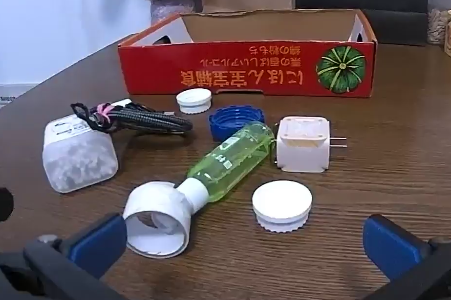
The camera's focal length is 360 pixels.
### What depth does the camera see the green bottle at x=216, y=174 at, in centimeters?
Looks like 26.0 cm.

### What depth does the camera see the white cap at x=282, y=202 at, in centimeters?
Looks like 24.0 cm.

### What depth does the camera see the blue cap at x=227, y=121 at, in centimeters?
Looks like 35.1 cm.

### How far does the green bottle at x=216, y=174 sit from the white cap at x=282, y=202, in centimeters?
About 5.2 cm apart.

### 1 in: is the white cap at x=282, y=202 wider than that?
yes

